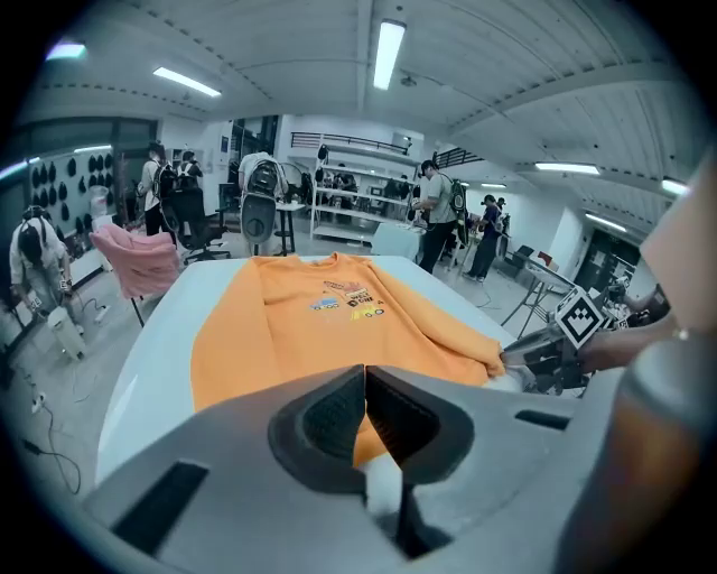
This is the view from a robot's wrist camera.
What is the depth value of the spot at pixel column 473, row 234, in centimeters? 274.5 centimeters
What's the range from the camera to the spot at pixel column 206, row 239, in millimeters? 1524 millimeters
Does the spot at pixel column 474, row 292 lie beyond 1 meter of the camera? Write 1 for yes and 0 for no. 1
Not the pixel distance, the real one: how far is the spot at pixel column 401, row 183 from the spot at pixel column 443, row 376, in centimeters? 331.2 centimeters
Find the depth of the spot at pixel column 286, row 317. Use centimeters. 29.2 centimeters
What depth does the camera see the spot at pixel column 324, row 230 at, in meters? 3.313 meters
